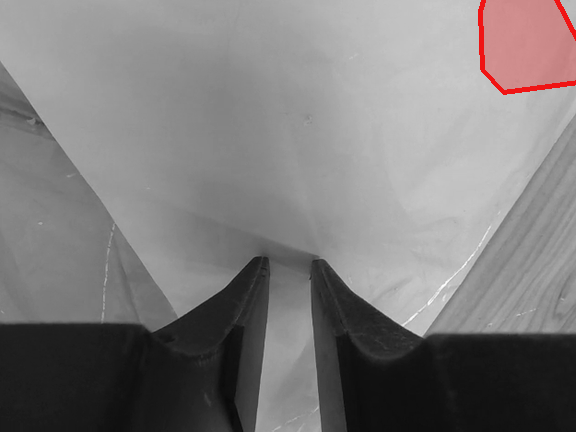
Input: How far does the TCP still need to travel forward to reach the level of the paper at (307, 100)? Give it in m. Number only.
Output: 0.033
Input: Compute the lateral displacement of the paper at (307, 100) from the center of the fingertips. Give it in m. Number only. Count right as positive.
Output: +0.006
